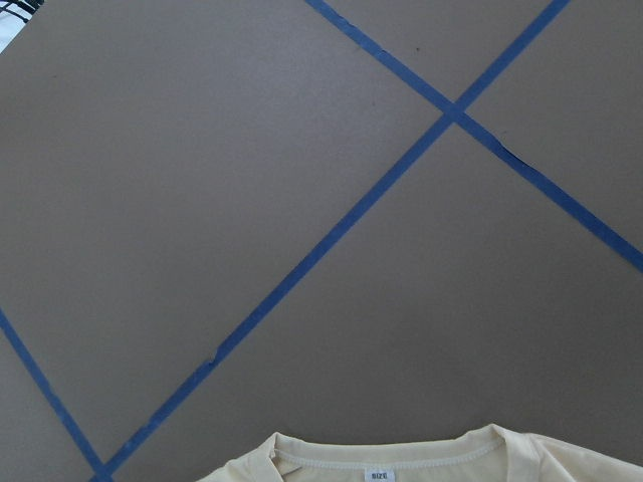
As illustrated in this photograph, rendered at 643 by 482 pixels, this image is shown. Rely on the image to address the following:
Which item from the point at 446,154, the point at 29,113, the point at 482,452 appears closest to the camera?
the point at 482,452

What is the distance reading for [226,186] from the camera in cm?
38.6

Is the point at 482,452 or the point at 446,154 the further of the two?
the point at 446,154

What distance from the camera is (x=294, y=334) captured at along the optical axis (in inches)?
13.67

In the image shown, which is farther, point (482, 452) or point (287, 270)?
point (287, 270)

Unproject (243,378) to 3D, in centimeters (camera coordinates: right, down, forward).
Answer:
(-6.0, 10.5, 35.0)

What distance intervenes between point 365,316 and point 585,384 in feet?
0.481

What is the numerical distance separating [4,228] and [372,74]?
0.370m

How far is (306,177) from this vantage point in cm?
36.9

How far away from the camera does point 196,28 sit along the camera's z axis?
425mm

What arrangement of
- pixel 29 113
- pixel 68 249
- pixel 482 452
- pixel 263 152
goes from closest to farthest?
1. pixel 482 452
2. pixel 263 152
3. pixel 68 249
4. pixel 29 113

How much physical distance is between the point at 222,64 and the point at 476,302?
0.292 metres

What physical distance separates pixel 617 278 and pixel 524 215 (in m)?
0.069

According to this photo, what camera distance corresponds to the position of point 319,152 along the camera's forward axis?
1.214 feet

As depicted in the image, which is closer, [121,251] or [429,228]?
[429,228]

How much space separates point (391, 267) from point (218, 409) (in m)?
0.168

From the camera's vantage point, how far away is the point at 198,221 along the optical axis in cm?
38.6

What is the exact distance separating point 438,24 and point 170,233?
0.274 metres

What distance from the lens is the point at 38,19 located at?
480 mm

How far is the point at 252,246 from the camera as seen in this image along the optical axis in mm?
369

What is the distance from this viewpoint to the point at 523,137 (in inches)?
13.02

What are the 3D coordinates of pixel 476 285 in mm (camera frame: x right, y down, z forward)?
(106, 32, 321)

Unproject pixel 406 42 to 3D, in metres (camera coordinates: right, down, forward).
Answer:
(0.066, -0.156, 0.368)
